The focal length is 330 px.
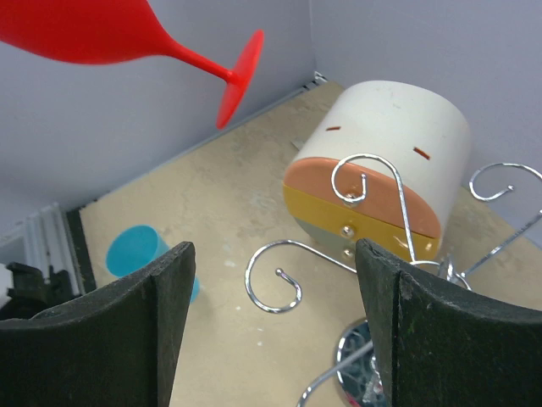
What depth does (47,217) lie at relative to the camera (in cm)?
76.7

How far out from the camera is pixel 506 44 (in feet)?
1.472

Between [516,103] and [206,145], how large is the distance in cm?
62.3

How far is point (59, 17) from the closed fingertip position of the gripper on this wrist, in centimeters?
17.2

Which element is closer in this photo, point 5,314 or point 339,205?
point 339,205

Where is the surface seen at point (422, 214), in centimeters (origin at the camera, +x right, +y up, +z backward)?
(16.8, -0.8, -38.2)

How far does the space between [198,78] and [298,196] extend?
1.427 feet

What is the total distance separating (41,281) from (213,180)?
37.2 cm

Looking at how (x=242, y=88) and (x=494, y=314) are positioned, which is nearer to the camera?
(x=494, y=314)

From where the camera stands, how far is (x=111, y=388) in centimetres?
7.5

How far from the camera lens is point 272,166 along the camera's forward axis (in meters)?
0.743

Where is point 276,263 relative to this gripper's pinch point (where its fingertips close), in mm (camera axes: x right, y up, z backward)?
(1, -85, -463)

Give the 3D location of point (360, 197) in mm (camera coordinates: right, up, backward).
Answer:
(96, 12, -383)

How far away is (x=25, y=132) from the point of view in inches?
25.03

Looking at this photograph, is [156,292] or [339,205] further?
[339,205]

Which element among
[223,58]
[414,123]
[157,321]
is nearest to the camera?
[157,321]

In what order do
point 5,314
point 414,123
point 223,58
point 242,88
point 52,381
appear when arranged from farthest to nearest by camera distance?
point 223,58 → point 5,314 → point 414,123 → point 242,88 → point 52,381

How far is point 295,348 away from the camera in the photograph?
52.6 centimetres

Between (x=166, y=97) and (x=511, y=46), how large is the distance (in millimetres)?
638

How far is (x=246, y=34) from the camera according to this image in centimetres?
74.2

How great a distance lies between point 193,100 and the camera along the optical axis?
782 millimetres

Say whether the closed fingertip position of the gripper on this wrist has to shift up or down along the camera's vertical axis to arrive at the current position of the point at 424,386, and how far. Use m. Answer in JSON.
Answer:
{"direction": "down", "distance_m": 0.029}

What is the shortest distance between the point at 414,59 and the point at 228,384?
2.101 feet

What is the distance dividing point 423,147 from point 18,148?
28.84 inches

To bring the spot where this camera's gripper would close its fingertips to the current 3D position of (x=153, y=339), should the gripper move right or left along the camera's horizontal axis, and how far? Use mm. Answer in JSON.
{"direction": "left", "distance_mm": 36}

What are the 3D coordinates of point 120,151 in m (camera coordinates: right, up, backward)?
(-0.364, 0.132, -0.770)

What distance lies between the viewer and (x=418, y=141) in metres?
0.400
